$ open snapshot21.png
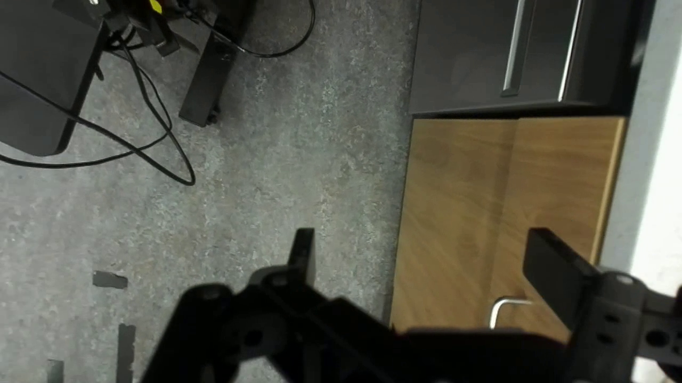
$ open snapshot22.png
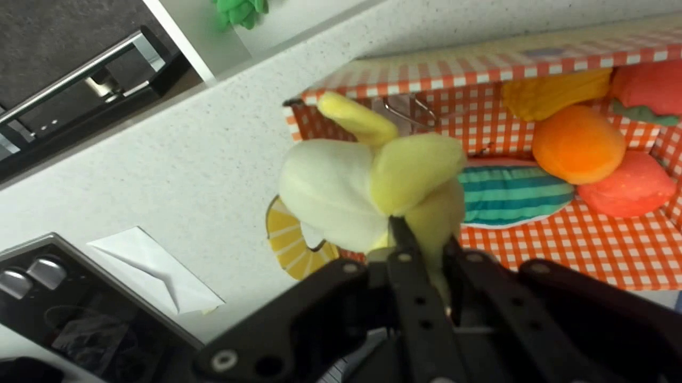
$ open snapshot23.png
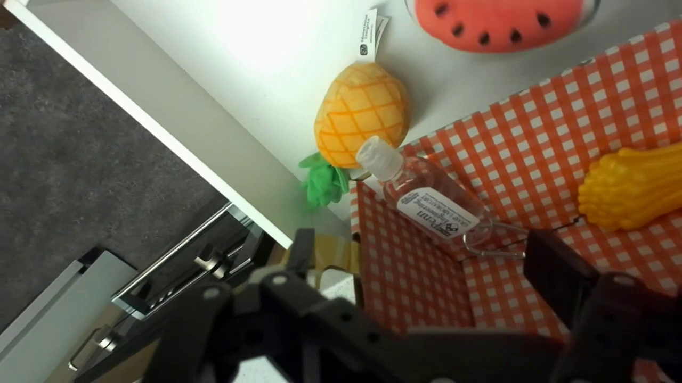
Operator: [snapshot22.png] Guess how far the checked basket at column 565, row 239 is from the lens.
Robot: around 316 mm
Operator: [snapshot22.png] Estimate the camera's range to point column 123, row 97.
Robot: around 498 mm
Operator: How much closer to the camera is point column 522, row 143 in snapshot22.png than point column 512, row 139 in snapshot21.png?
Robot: 129 mm
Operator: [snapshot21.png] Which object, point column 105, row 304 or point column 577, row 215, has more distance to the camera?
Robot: point column 105, row 304
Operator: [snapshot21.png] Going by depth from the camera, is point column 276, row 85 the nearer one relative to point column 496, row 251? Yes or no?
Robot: no
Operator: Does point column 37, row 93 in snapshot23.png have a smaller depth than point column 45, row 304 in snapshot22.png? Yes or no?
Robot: no
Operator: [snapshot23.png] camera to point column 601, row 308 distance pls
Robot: around 95 mm
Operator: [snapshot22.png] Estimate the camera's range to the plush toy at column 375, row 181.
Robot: around 160 mm
